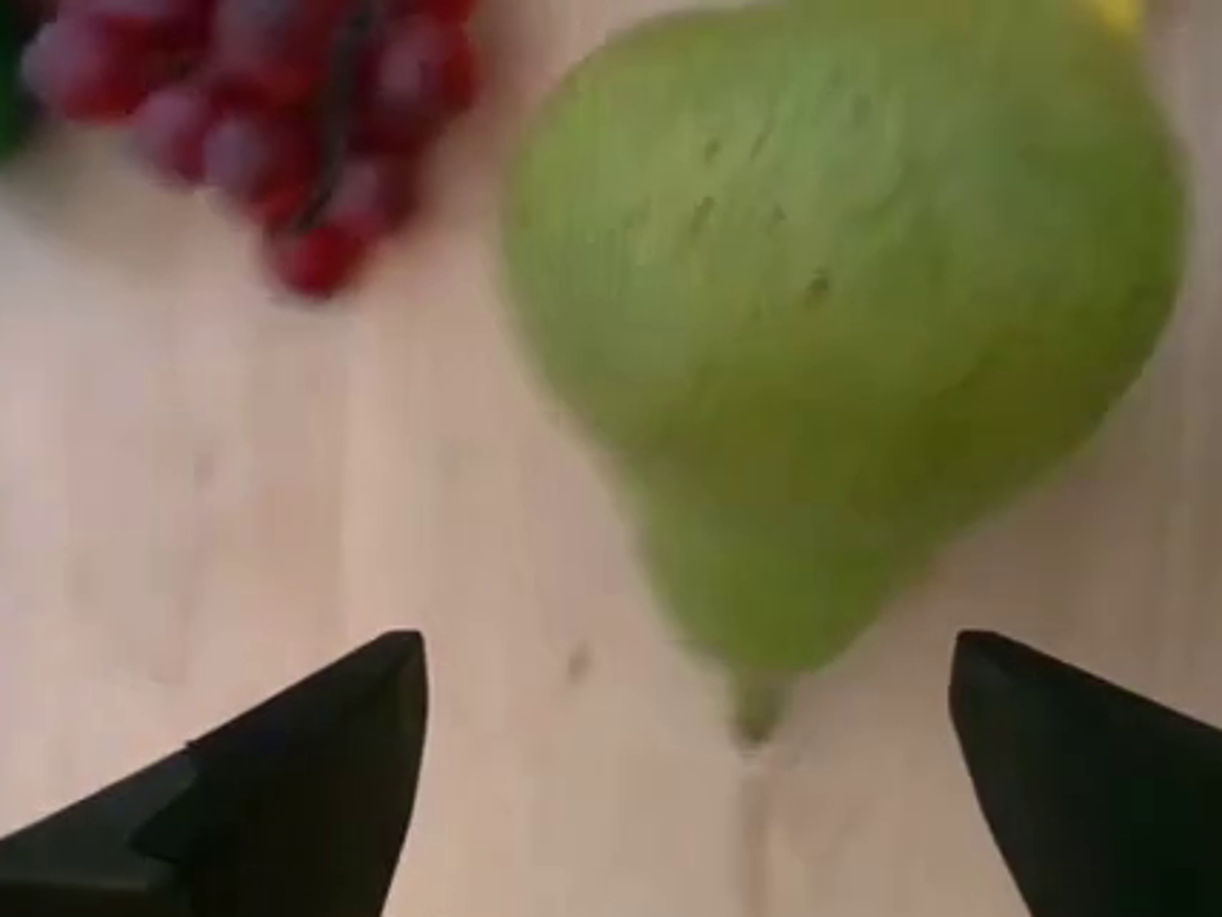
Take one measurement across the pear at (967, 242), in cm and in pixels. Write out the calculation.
True size ≈ 6.7 cm
Endpoints: (595, 436), (1170, 137)
Size in pixels = √((1170 - 595)² + (436 - 137)²) = 648 px
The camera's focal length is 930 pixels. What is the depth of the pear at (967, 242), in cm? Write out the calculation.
Distance = focal length · true size / size in pixels = 930 · 6.7 / 648 = 9.6 cm
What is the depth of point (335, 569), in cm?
19.6
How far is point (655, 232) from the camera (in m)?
0.094
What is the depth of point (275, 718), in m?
0.082
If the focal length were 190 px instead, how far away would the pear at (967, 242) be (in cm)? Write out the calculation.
Distance = focal length · true size / size in pixels = 190 · 6.7 / 648 = 2.0 cm
